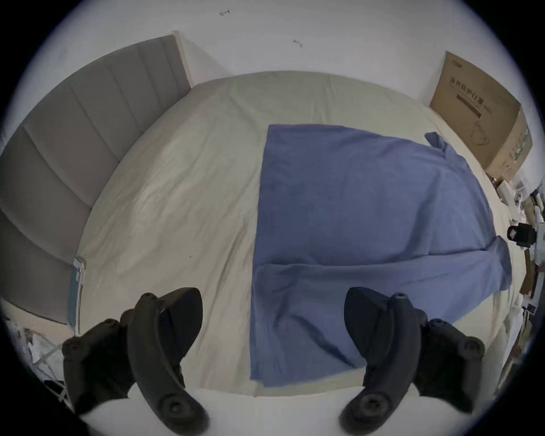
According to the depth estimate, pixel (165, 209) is 21.0 cm from the camera.
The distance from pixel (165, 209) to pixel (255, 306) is 18.8 cm.
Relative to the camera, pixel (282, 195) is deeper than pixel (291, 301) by 6.0 cm.
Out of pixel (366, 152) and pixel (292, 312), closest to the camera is pixel (292, 312).
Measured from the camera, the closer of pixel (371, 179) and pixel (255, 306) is pixel (255, 306).
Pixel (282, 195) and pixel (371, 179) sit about 14.5 cm from each other.
